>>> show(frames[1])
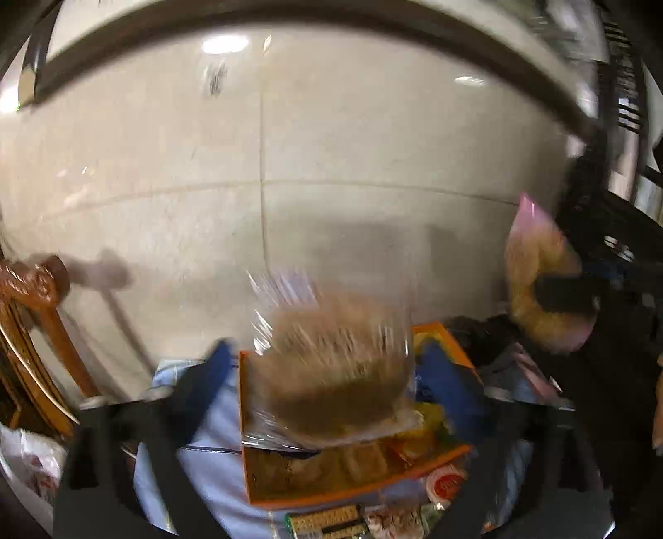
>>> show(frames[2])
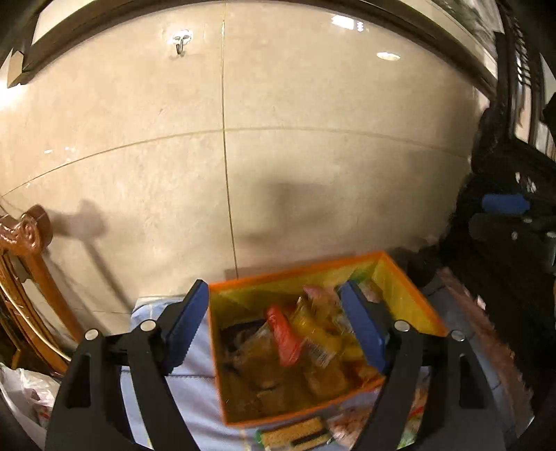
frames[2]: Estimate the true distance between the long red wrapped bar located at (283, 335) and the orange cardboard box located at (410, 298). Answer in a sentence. The direct distance between the long red wrapped bar located at (283, 335) and the orange cardboard box located at (410, 298) works out to 23.2 cm.
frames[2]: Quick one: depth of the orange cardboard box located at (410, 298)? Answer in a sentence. The distance between the lens and the orange cardboard box located at (410, 298) is 31.1 cm.
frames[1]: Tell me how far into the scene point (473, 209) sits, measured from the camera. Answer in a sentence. Relative to the camera, point (473, 209) sits at a depth of 35.0 cm.
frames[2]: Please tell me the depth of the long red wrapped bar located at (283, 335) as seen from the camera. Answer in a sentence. The estimated depth of the long red wrapped bar located at (283, 335) from the camera is 27.1 cm.
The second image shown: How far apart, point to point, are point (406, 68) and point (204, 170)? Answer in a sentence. In the real scene, point (406, 68) and point (204, 170) are separated by 38.3 cm, point to point.
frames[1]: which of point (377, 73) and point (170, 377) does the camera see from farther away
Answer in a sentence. Out of point (377, 73) and point (170, 377), the one further from the camera is point (170, 377).
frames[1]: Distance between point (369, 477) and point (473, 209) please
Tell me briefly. The Euclidean distance from point (369, 477) to point (473, 209) measures 42.3 cm.
